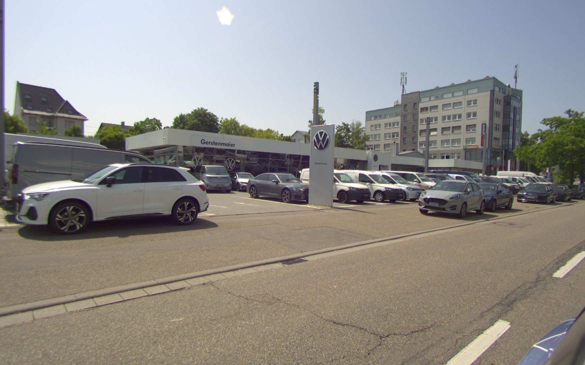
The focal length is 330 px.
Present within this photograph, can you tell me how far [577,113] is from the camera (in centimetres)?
4067

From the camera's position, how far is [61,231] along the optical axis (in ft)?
22.6

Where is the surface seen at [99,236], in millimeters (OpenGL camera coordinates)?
(-4197, -1136, -7000)

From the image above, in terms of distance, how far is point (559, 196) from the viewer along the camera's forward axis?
95.4 ft

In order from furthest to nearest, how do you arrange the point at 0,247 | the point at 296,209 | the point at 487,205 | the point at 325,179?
the point at 487,205 → the point at 325,179 → the point at 296,209 → the point at 0,247

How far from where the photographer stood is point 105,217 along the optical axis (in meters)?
7.51

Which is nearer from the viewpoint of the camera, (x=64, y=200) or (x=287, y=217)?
(x=64, y=200)

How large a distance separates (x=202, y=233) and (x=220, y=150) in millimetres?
24530

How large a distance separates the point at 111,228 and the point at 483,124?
3418 inches

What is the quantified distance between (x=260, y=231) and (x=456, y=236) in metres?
5.48

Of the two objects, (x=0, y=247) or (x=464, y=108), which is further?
(x=464, y=108)

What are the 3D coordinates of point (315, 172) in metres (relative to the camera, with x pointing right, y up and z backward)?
(1.07, 0.45, -15.90)

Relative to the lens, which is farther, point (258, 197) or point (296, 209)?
point (258, 197)

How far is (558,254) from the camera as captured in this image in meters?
7.36

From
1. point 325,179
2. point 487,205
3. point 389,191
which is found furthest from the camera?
point 389,191

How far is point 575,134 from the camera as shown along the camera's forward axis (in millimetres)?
36134

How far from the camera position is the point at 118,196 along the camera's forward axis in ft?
25.1

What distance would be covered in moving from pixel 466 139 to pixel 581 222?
246ft

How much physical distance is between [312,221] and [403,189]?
1274cm

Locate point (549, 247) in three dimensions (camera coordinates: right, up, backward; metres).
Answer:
(6.07, -1.48, -8.09)

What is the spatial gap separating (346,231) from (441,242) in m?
2.39

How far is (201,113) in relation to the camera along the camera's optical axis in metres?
75.3

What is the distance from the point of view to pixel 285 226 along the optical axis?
9.47 m
